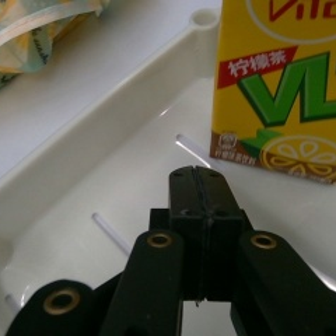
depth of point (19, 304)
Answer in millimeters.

I'd say 144 mm.

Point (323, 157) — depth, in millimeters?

I'd estimate 132 mm.

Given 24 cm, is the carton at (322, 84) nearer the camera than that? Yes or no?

Yes

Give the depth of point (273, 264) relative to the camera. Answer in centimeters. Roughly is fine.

I'd estimate 7 cm.

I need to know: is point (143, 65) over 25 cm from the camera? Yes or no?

No

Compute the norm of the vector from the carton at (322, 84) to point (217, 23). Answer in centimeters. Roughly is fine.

Close to 8 cm.

